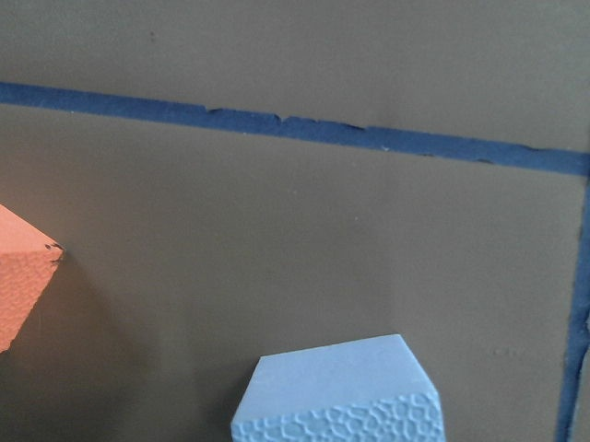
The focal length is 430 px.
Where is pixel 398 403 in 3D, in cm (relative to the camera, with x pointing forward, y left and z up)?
(11.2, -2.7, -4.7)

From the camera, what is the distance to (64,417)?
187 millimetres

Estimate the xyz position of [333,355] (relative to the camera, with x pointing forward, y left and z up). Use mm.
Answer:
(163, -14, -50)

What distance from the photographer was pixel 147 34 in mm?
186

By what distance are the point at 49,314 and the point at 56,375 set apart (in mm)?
27

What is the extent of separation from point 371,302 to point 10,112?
0.587 ft

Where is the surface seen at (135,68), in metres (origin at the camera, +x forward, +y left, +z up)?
(0.186, 0.070, 0.067)

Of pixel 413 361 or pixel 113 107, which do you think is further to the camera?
pixel 113 107

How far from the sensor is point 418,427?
0.112 metres

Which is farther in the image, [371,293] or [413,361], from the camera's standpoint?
[371,293]

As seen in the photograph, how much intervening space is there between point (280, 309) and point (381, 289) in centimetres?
4.3

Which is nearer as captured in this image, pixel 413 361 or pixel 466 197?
pixel 413 361

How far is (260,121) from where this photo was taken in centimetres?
18.2

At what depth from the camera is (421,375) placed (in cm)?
12.5

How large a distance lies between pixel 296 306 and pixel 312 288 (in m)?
0.010

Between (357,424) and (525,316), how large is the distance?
0.326ft

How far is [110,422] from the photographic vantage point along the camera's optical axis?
0.185 meters

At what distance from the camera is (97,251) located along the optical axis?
0.612 ft

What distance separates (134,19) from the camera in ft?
0.611

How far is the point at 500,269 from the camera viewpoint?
0.574 ft

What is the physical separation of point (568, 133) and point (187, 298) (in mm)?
172
